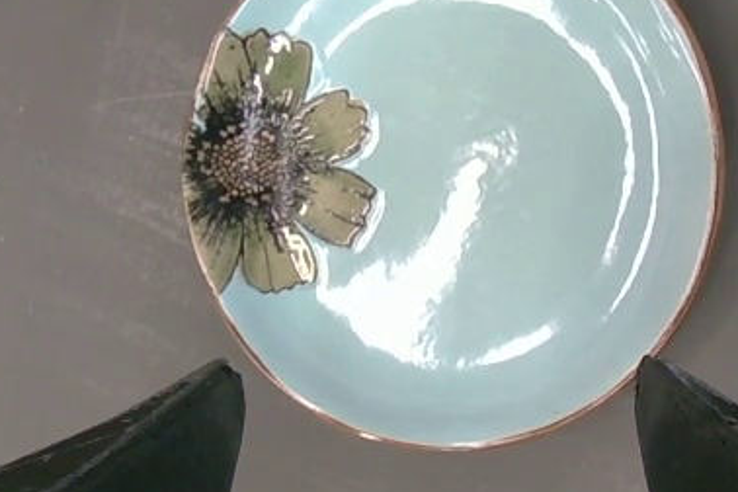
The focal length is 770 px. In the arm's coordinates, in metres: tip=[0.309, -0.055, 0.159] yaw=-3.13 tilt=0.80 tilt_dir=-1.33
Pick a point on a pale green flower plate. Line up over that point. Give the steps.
Pale green flower plate: at (453, 151)
Spot straight below the gripper: (526, 296)
Error right in the picture ≈ -0.028 m
Error up in the picture ≈ 0.054 m
Picture right, in the arm's axes = (cos(yaw), sin(yaw)) = (cos(-3.13), sin(-3.13)) = (-1.000, -0.012)
Picture up, in the arm's axes = (-sin(yaw), cos(yaw)) = (0.012, -1.000)
Move = error right × picture right + error up × picture up = -0.028 × (-1.000, -0.012) + 0.054 × (0.012, -1.000) = (0.029, -0.054) m
Goal = tip + move = (0.309, -0.055) + (0.029, -0.054) = (0.338, -0.109) m
Length of the move = √(0.029² + (-0.054)²) = 0.061 m
Lined up already (within 0.02 m)? 0.061 ≥ 0.02, so no
